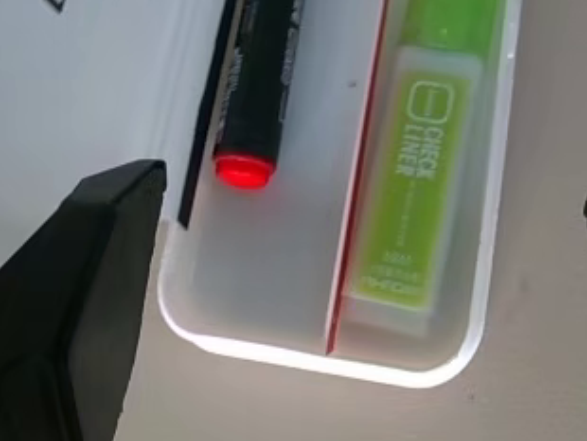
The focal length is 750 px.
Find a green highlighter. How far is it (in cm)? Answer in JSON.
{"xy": [408, 207], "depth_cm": 19.8}
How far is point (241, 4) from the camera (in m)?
0.225
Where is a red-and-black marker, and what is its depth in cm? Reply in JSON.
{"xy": [264, 52], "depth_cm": 21.7}
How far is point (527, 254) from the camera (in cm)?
20.3
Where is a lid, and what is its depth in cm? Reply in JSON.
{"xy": [29, 52], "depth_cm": 17.8}
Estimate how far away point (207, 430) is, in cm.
20.4
